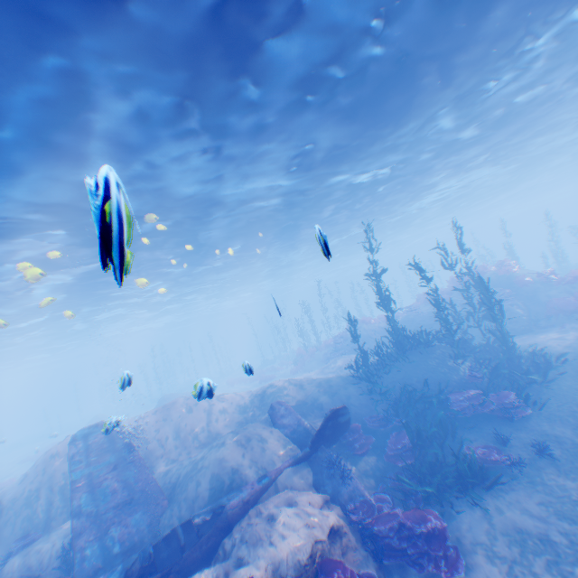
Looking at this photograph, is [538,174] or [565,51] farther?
[538,174]

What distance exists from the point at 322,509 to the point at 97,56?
12546 mm

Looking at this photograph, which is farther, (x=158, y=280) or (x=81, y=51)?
(x=158, y=280)

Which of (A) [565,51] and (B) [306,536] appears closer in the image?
(B) [306,536]

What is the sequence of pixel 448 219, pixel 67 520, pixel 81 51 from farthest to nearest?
1. pixel 448 219
2. pixel 67 520
3. pixel 81 51

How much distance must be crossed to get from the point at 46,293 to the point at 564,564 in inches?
1121

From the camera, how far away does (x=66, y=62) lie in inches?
264

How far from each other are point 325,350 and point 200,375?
40378mm

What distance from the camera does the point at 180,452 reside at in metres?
12.5

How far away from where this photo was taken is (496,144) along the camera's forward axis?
21.1 metres

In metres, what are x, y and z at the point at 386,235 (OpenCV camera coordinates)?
(14.77, -8.18, 43.97)

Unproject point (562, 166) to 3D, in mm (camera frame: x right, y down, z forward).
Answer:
(34711, -15548, 36719)

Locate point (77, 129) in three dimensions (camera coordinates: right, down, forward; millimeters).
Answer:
(-6240, -4697, 8516)

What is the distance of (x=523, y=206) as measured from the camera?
6631 centimetres

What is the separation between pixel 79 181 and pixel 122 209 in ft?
39.3

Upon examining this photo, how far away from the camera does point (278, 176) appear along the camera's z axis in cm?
1524

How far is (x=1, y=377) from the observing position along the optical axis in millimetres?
61562

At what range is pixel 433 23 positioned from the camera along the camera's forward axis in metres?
8.94

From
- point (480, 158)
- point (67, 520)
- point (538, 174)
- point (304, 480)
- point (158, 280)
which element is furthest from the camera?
point (538, 174)

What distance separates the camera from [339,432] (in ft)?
35.1

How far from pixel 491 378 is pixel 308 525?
9.19m

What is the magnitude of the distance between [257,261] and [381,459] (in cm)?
2536

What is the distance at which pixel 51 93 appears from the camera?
727cm
